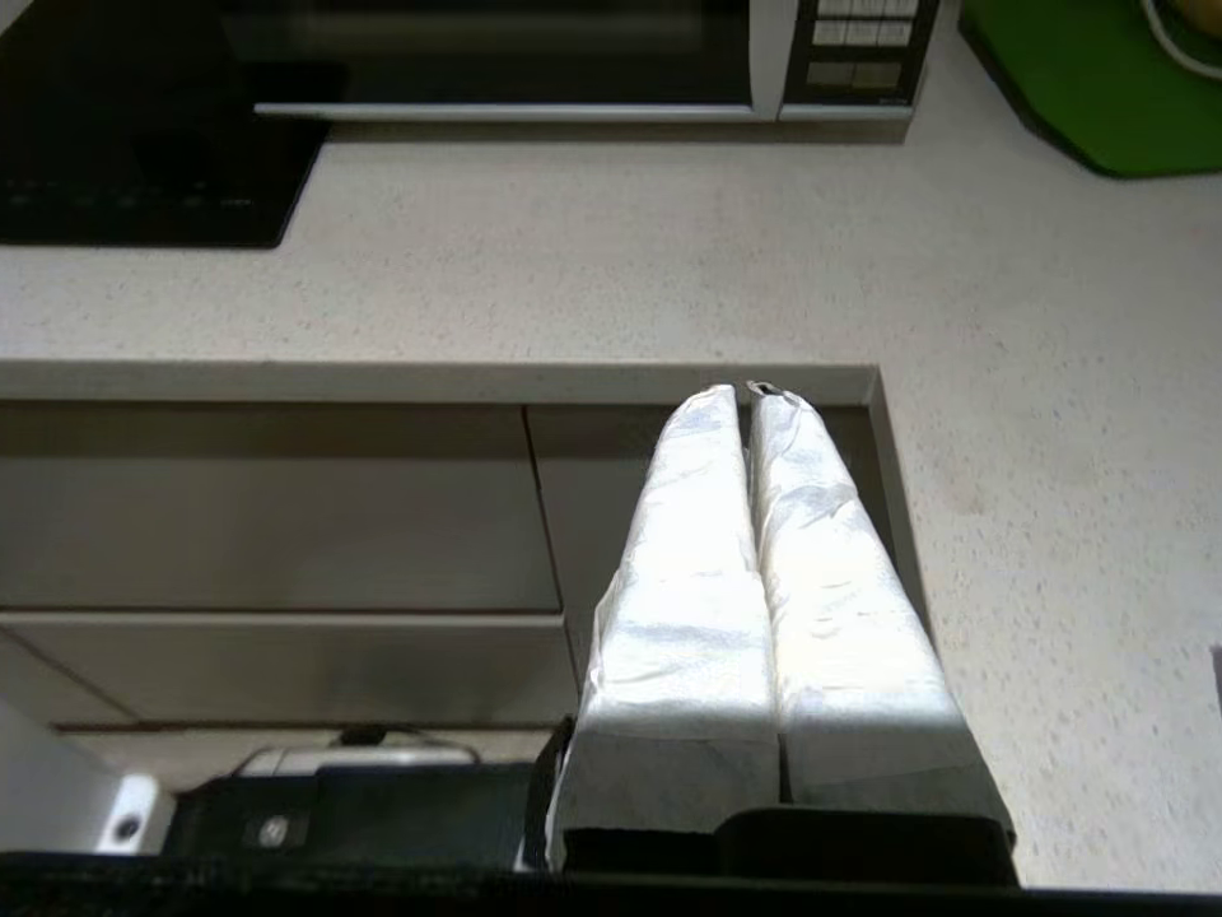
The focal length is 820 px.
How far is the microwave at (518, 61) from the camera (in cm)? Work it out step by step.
Physical size ≈ 47.0 cm
Endpoints: (238, 61), (923, 61)
Size in the image = 923 - 238 = 685 px
Depth = focal length · physical size / size in the image = 820 · 47.0 / 685 = 56.3 cm
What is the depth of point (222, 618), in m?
0.805
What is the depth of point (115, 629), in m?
0.820
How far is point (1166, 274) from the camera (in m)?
0.540
